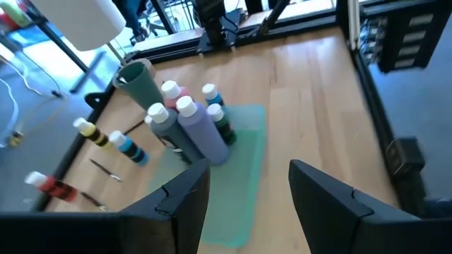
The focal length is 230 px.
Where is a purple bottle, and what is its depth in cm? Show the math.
Location: (195, 121)
Endpoints: (190, 137), (213, 124)
Size in the image = √((213 - 190)² + (137 - 124)²) = 26 px
Physical size ≈ 4.4 cm
Distance = focal length · physical size / size in the image = 230 · 4.4 / 26 = 38.9 cm
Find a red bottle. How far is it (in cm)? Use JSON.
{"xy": [49, 185], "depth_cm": 48.4}
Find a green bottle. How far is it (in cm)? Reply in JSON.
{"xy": [215, 112], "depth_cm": 41.5}
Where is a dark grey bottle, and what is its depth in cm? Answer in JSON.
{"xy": [167, 129], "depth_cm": 37.5}
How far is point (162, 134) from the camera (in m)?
0.381
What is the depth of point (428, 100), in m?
1.343
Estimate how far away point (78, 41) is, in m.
0.583
